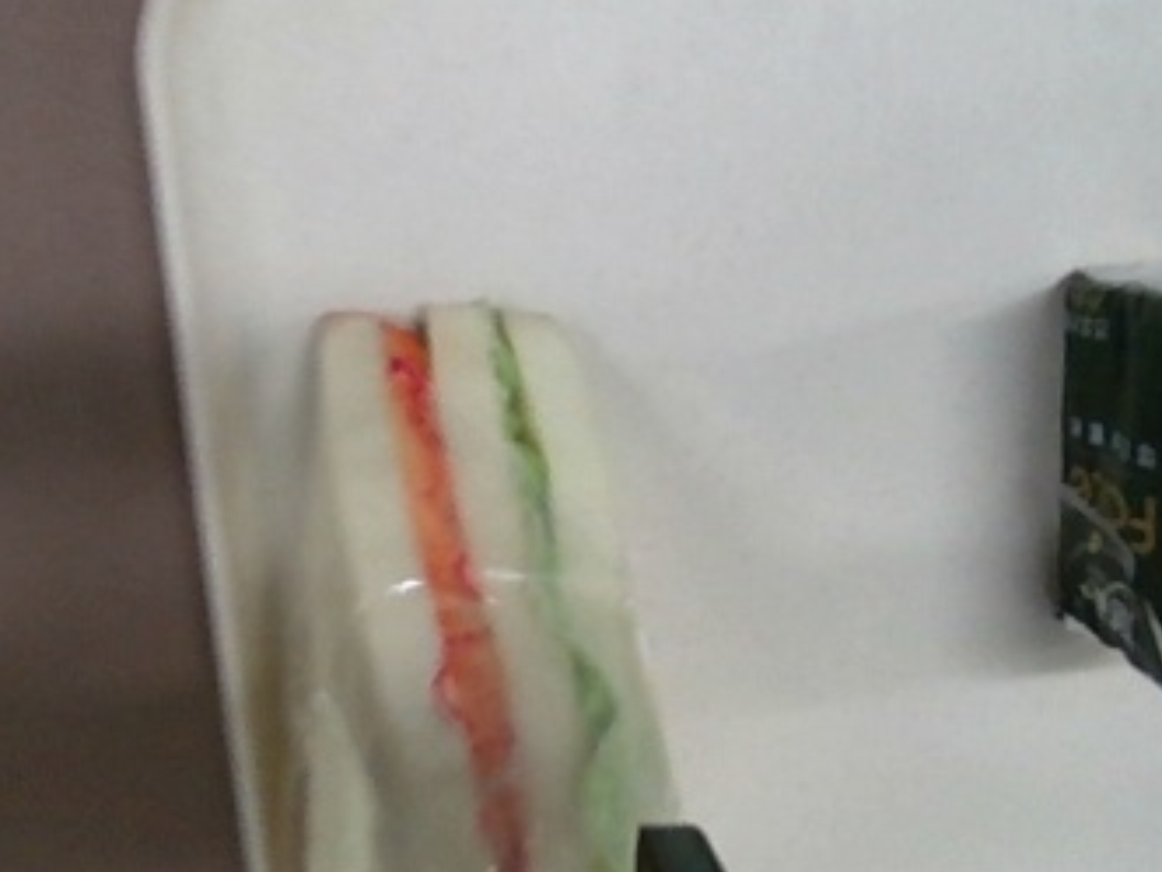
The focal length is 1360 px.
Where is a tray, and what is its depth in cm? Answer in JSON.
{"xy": [785, 106], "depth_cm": 27.0}
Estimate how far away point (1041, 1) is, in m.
0.267
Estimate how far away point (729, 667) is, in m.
0.287
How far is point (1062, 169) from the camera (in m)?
0.273
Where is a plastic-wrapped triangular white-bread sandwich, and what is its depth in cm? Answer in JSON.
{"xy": [474, 726], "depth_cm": 19.7}
